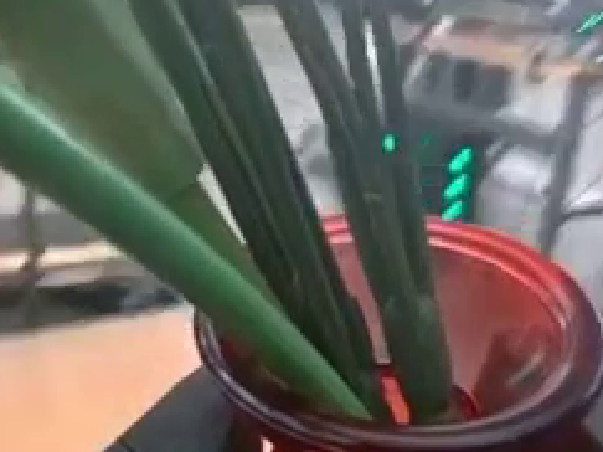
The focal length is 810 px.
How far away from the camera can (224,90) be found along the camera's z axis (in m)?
0.081

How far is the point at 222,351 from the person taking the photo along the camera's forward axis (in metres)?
0.086

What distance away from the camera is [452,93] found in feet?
12.959

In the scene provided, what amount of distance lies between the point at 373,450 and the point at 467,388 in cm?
2.9

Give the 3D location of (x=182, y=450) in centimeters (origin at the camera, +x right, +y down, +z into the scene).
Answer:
(-1.1, 2.0, 7.2)

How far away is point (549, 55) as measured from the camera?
136.21 inches

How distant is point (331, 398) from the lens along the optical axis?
8.4cm

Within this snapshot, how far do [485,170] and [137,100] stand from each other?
3.772 metres

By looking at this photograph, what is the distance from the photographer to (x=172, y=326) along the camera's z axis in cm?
41.4

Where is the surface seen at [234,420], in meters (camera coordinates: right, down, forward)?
(-0.007, 0.020, 0.082)

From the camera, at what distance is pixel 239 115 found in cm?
8.2

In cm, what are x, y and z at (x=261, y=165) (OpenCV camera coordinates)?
(-0.4, -0.6, 8.4)

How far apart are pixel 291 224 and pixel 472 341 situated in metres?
0.035

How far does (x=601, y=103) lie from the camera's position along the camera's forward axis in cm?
365.5

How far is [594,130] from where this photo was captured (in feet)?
12.115
